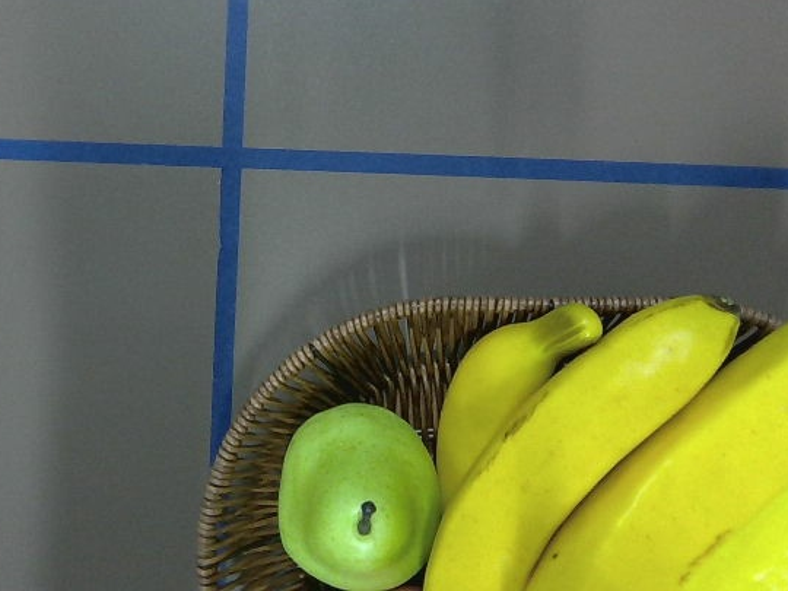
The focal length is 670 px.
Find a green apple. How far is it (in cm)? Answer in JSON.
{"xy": [359, 510], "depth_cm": 24.0}
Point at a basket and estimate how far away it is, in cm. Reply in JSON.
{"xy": [394, 356], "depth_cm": 31.4}
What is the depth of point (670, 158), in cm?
32.5
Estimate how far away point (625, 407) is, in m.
0.24
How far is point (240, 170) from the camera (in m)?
0.33
